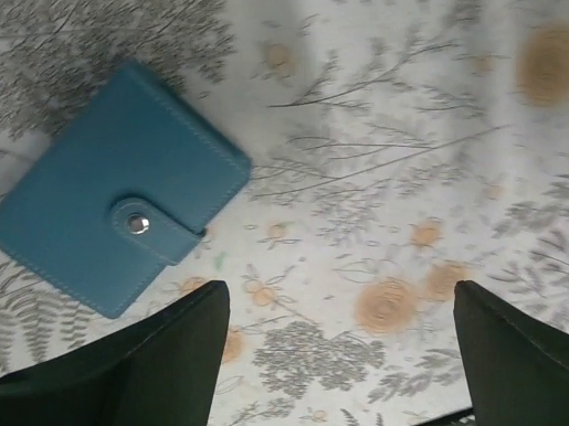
- distance camera to the card holder located at 105,213 (centimeters): 21.6
- the card holder located at 105,213 maximum length (centimeters): 10.6
- object width the card holder located at 105,213 (centimeters): 7.5
